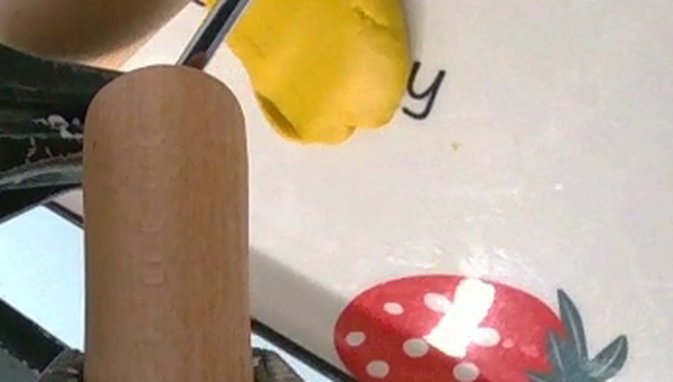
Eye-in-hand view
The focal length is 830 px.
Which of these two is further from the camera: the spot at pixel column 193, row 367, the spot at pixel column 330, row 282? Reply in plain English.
I think the spot at pixel column 330, row 282.
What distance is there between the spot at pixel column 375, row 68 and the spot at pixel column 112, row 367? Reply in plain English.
Roughly 128mm in a straight line.
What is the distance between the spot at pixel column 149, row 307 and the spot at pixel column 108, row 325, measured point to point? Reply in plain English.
Somewhere around 7mm.
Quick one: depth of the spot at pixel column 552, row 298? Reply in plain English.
Close to 237mm.
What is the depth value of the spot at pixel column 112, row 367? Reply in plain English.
The camera is 111mm from the spot at pixel column 112, row 367.
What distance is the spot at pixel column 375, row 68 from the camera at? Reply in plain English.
It's roughly 220mm from the lens.
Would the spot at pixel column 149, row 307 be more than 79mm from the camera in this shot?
Yes
